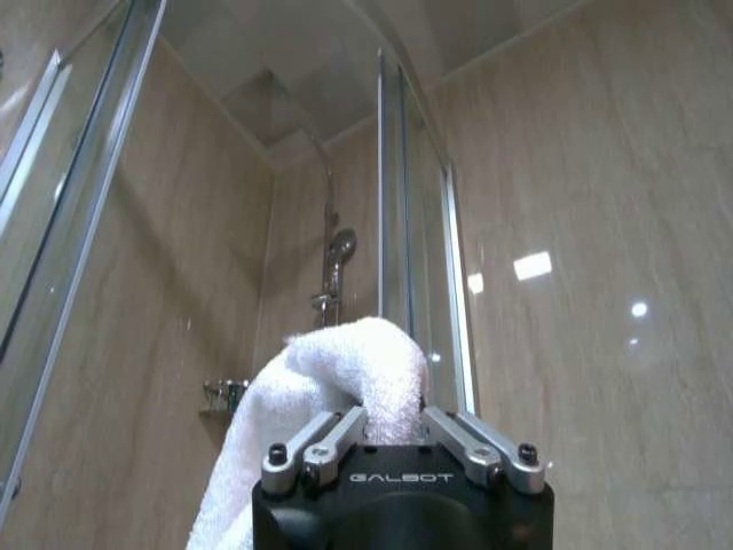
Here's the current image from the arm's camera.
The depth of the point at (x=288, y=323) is 145cm.
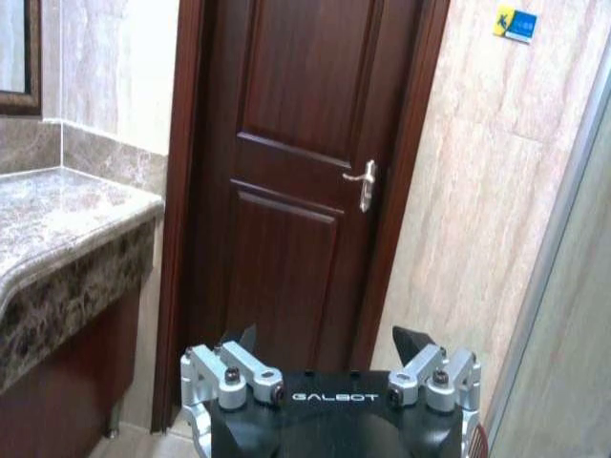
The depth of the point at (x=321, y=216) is 117cm.
